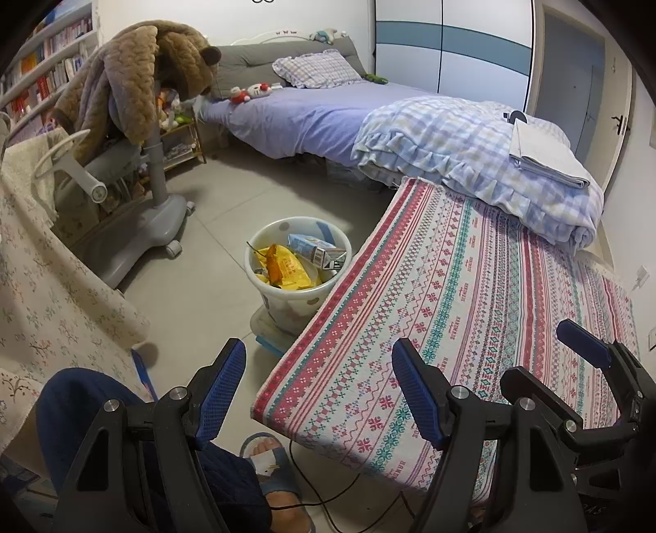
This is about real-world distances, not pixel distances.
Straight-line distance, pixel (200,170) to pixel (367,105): 1.106 m.
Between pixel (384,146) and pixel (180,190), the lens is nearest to pixel (384,146).
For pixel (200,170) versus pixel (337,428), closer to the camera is pixel (337,428).
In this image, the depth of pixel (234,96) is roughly 1.042 m.
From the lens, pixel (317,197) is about 1.097 m away.
